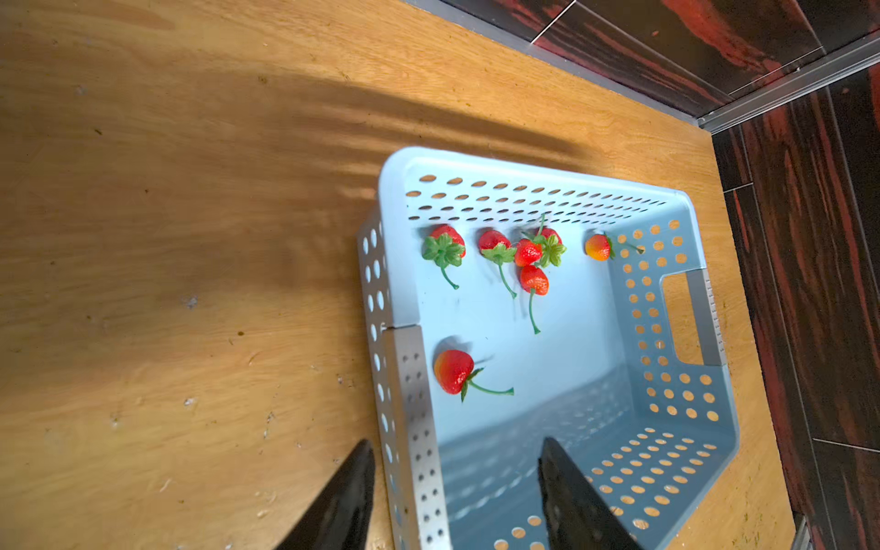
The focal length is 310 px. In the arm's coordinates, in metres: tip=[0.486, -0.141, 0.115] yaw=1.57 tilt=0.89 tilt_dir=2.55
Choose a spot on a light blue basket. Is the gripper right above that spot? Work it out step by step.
Light blue basket: pixel (409, 381)
Where the gripper would land: (418, 437)
Error right in the picture ≈ -0.004 m
Error up in the picture ≈ 0.018 m
Picture right, in the arm's axes = (cos(yaw), sin(yaw)) = (cos(1.57), sin(1.57)) = (0.001, 1.000)
Picture up, in the arm's axes = (-sin(yaw), cos(yaw)) = (-1.000, 0.001)
Move = error right × picture right + error up × picture up = -0.004 × (0.001, 1.000) + 0.018 × (-1.000, 0.001) = (-0.018, -0.004) m
New position = tip + move = (0.486, -0.141) + (-0.018, -0.004) = (0.468, -0.145) m
Length of the move = √((-0.018)² + (-0.004)²) = 0.018 m
Lined up (within 0.02 m)? 0.018 < 0.02, so yes
